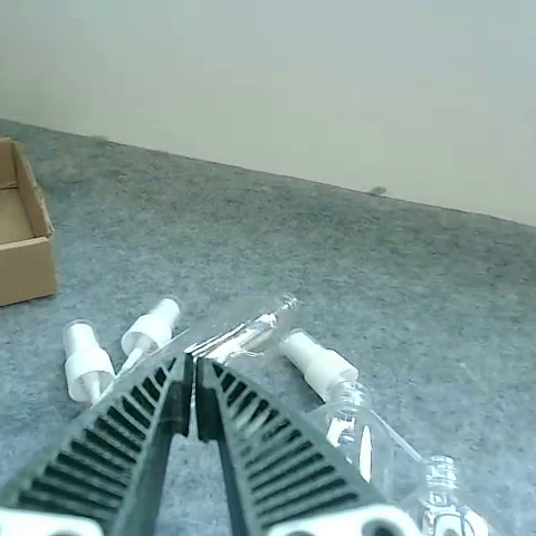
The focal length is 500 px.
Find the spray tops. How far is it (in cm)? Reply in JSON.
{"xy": [84, 361], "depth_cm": 24.5}
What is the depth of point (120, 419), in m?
0.10
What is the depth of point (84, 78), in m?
0.47
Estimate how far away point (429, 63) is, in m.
0.38
